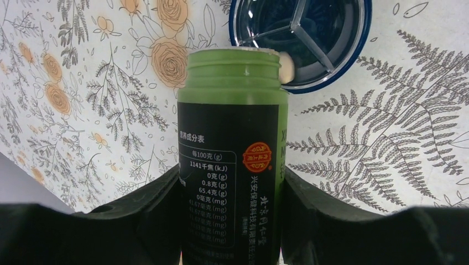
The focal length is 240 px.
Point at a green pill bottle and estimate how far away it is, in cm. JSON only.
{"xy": [232, 97], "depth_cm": 8.6}
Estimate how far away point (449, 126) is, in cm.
13.2
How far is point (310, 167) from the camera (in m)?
0.18
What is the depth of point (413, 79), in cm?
12.8
